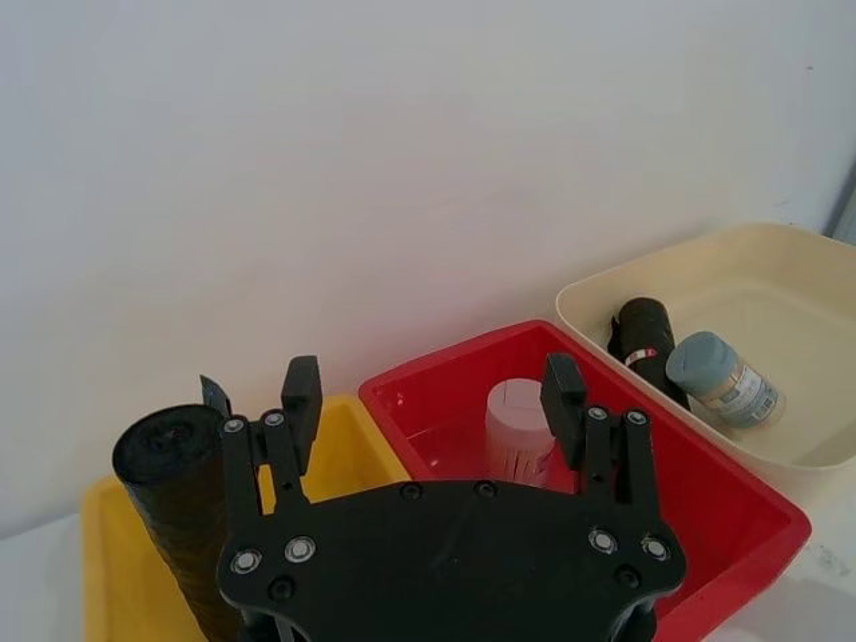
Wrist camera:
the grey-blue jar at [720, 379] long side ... 4.1 inches.
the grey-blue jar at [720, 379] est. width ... 2.0 inches.
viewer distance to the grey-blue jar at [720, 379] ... 17.2 inches.
